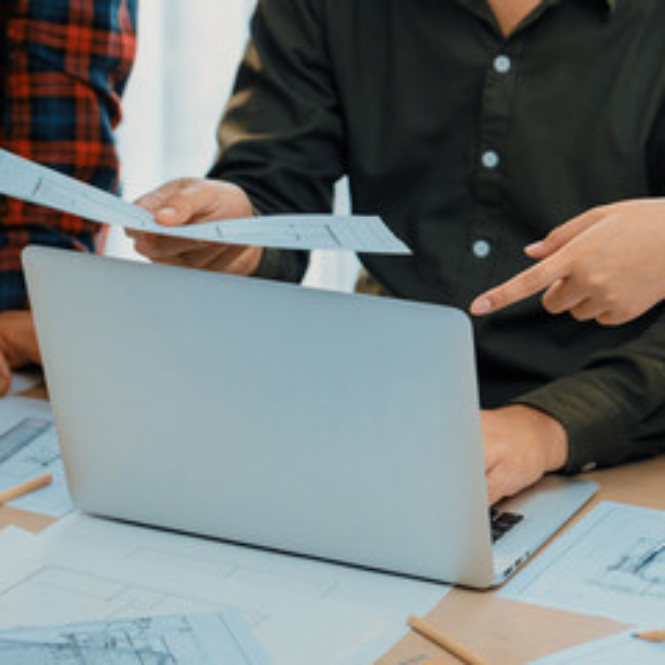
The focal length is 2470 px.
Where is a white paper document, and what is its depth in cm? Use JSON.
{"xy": [131, 214], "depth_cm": 156.9}
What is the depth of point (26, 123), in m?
2.158
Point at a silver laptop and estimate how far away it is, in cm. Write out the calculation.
Location: (278, 419)
Endpoints: (34, 320), (566, 519)
Span in pixels = sqrt((566 - 34)^2 + (519 - 320)^2) = 568 px
Physical span: about 36.4 cm
Distance = focal length * physical span / span in pixels = 2470 * 36.4 / 568 = 158.3 cm
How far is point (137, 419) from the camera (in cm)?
164.4
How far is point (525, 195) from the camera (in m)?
2.015
